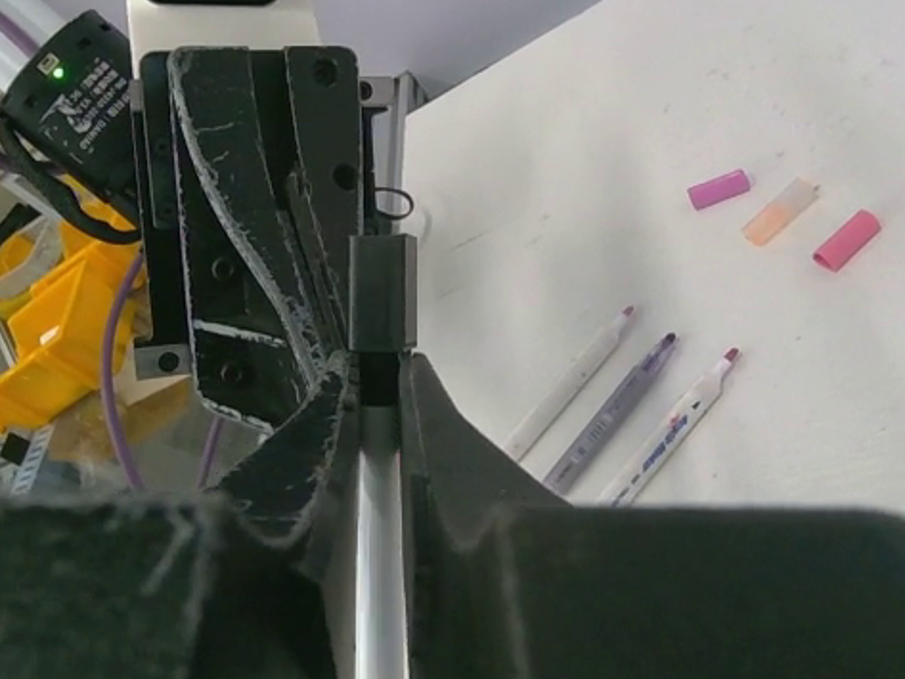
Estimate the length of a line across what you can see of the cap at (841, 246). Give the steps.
Physical size: about 3.4 cm
Opposite edges: (822, 265), (873, 216)
Apparent size = sqrt((873 - 822)^2 + (265 - 216)^2) = 71 px
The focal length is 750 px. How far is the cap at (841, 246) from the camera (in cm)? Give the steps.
Depth = focal length * physical size / apparent size = 750 * 3.4 / 71 = 35.9 cm
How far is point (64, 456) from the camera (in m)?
0.750
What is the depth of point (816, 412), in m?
0.317
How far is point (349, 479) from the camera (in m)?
0.085
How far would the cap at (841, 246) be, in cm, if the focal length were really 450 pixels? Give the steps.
Depth = focal length * physical size / apparent size = 450 * 3.4 / 71 = 21.5 cm
